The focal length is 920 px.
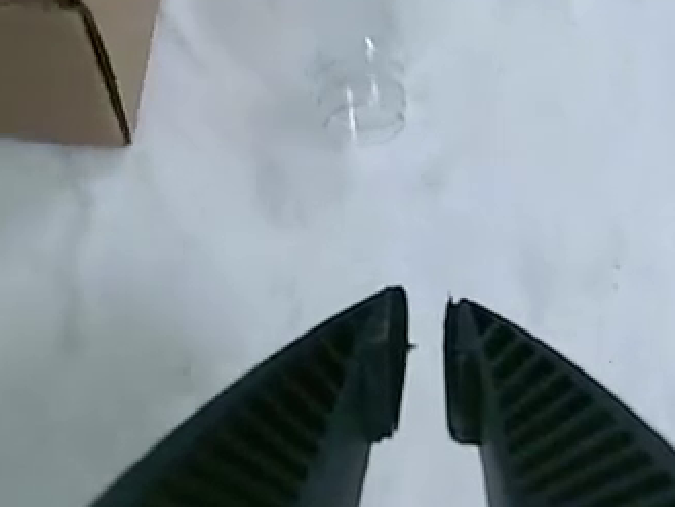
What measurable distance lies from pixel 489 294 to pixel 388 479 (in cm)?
4.9

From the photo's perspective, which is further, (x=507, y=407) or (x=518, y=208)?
(x=518, y=208)

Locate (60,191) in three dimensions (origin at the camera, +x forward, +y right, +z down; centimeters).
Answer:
(22.3, -6.3, -1.4)

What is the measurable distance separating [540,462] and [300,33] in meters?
0.164

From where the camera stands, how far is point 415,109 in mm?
237

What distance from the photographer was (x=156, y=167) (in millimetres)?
227

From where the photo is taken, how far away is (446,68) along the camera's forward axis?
0.243 meters

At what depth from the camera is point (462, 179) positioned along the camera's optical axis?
0.759ft

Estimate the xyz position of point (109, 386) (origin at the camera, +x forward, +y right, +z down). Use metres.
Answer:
(0.205, -0.047, 0.028)

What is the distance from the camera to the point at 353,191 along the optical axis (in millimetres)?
227

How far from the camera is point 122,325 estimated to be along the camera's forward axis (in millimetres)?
210

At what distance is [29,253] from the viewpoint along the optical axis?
0.216 meters

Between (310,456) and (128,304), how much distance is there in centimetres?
11.5

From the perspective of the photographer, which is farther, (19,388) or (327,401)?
(19,388)

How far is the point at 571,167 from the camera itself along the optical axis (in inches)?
9.26

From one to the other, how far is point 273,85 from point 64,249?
0.208 ft

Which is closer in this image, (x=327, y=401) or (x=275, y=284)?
(x=327, y=401)

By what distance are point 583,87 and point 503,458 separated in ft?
0.534

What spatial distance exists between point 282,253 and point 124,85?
0.051m

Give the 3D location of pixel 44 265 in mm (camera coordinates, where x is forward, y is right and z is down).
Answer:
(215, -64, 2)

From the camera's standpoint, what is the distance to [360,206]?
0.741 feet
